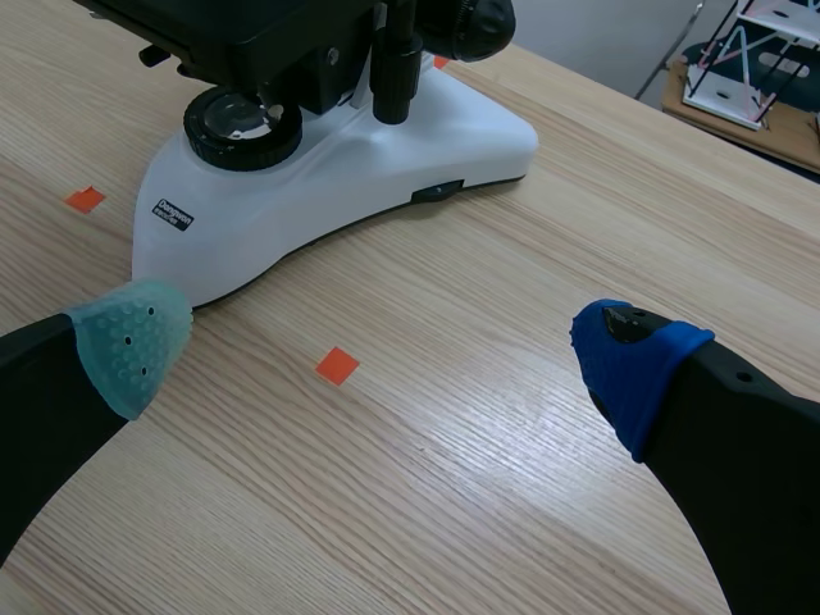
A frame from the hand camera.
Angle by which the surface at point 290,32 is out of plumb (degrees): 1 deg
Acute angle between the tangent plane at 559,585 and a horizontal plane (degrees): 0 deg
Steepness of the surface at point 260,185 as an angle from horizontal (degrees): 37 deg
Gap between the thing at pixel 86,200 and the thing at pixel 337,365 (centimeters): 20 cm
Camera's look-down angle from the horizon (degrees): 59 deg
